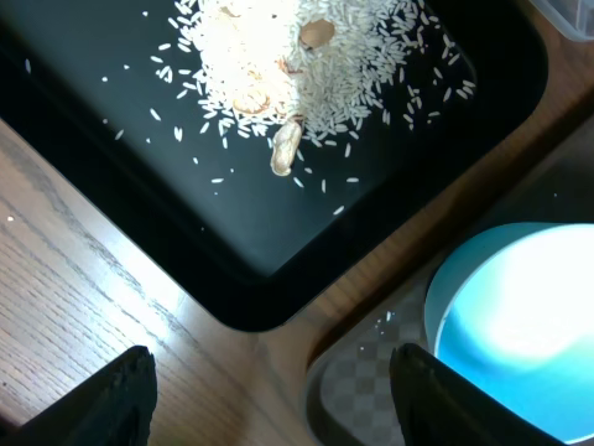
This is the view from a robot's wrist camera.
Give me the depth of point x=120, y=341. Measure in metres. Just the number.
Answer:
0.24
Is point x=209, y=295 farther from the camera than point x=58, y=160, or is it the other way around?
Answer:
point x=209, y=295
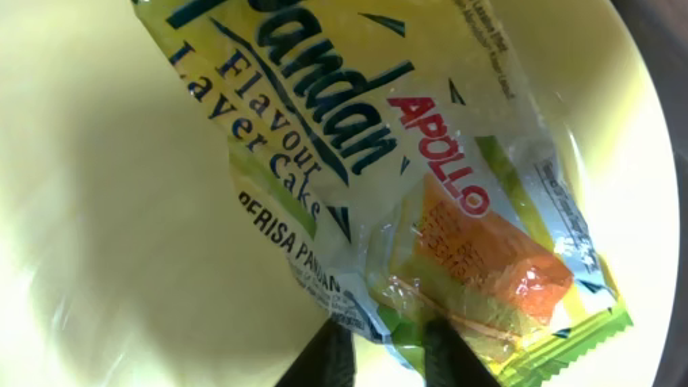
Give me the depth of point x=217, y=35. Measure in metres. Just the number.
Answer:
0.07
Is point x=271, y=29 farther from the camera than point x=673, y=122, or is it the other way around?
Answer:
point x=673, y=122
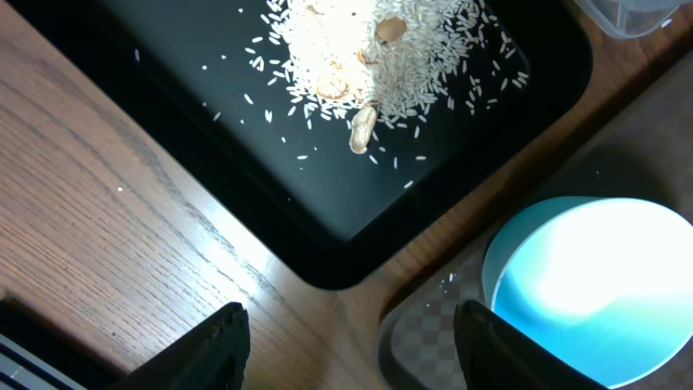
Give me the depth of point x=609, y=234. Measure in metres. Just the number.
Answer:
0.22
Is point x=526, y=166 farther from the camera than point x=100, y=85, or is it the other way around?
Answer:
point x=526, y=166
